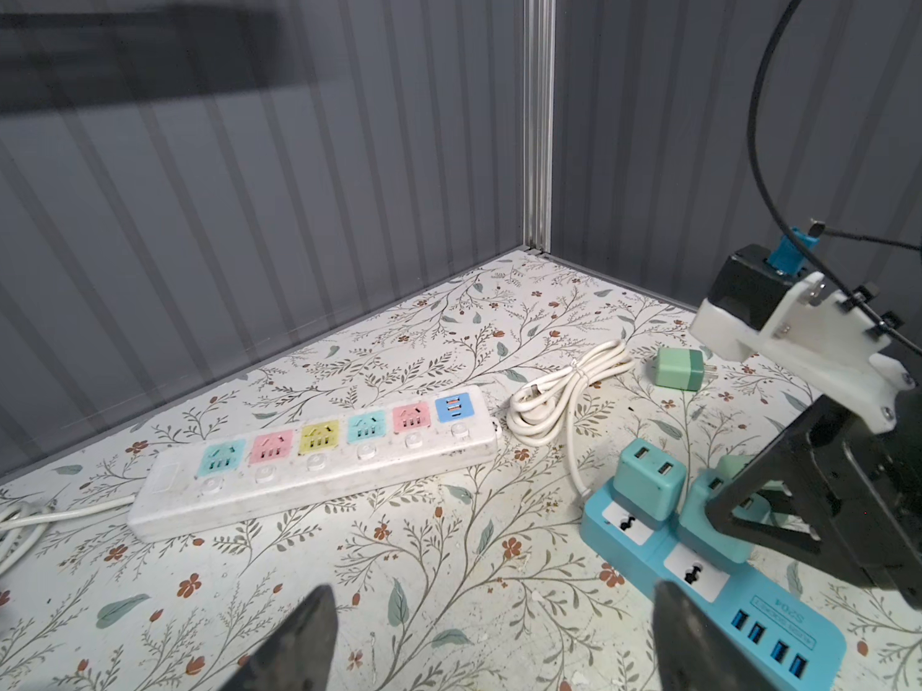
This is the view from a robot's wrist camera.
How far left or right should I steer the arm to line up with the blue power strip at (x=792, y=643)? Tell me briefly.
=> Close to 17.2 cm to the right.
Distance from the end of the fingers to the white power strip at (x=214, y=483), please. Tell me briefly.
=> My estimate: 34.4 cm.
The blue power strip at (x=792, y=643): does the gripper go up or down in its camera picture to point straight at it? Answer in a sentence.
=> Go down to aim at the blue power strip at (x=792, y=643).
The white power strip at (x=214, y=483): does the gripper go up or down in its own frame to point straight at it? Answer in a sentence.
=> In the gripper's own frame, the vertical direction toward the white power strip at (x=214, y=483) is down.
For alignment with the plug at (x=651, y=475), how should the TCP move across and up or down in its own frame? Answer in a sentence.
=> In the gripper frame, pointing the fingers straight at the plug at (x=651, y=475) calls for a shift of 10.6 cm to the right and 9.4 cm down.
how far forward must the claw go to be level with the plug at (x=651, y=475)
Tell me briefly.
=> About 15.3 cm along the axis.
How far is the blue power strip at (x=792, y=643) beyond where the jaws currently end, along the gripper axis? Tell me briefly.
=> 8.3 cm along the approach axis.
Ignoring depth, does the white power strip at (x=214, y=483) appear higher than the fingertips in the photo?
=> Yes.
